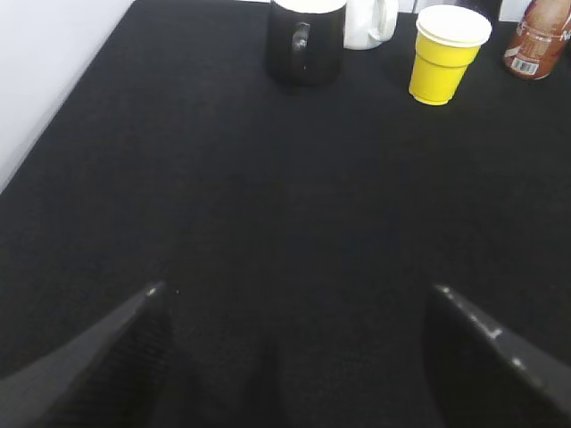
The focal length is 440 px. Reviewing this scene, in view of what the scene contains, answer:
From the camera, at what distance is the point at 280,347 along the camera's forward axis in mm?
288

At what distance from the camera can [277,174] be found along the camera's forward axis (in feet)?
1.29

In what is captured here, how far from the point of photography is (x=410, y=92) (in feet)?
1.60

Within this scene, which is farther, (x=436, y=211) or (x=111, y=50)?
(x=111, y=50)

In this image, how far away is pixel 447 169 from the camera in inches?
15.99

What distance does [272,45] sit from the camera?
18.50 inches

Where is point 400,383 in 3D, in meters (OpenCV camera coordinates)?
(0.071, 0.115, 0.275)

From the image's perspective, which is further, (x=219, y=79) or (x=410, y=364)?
(x=219, y=79)

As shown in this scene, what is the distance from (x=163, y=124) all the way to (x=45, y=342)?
0.23 m

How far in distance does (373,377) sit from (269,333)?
0.07 meters

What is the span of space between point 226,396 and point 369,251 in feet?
0.48

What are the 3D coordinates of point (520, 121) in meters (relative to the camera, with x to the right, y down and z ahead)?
(0.244, -0.081, 0.460)

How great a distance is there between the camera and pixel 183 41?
537 millimetres

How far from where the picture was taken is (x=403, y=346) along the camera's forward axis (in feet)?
0.96

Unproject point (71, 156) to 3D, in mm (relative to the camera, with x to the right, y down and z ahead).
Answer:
(-192, -39, 398)

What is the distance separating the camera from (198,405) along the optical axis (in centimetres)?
26.2

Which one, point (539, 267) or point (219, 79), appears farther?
point (219, 79)

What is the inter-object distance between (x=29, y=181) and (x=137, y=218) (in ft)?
0.35

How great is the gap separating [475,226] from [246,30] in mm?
371

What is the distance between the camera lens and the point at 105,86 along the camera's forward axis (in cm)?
47.0

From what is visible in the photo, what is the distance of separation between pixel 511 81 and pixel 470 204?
218 mm
